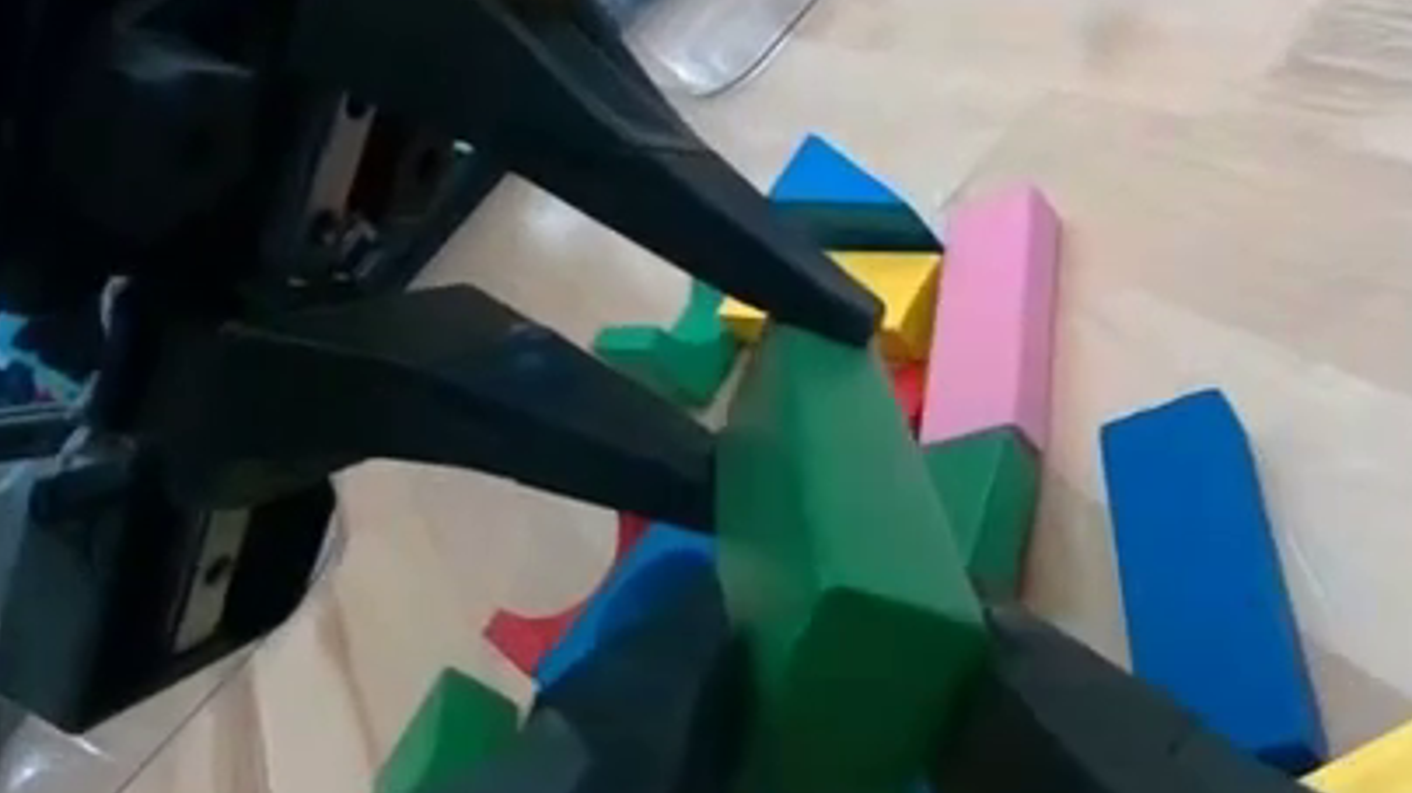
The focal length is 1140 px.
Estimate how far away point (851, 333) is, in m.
0.14
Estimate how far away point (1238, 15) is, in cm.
28.6
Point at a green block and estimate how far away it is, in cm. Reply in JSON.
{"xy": [854, 609], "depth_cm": 8.6}
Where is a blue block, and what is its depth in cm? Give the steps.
Position in the image: (1197, 553)
Edge pixels: (1127, 615), (1279, 575)
Span in the image = √((1279 - 1127)² + (615 - 575)²) = 157 px
Actual span ≈ 2.6 cm
Depth = focal length · actual span / span in the image = 1140 · 2.6 / 157 = 18.9 cm
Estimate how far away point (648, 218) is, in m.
0.14
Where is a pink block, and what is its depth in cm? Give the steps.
Position in the image: (987, 354)
Edge pixels: (938, 312), (1054, 319)
Span in the image = √((1054 - 938)² + (319 - 312)²) = 116 px
Actual span ≈ 2.7 cm
Depth = focal length · actual span / span in the image = 1140 · 2.7 / 116 = 26.5 cm
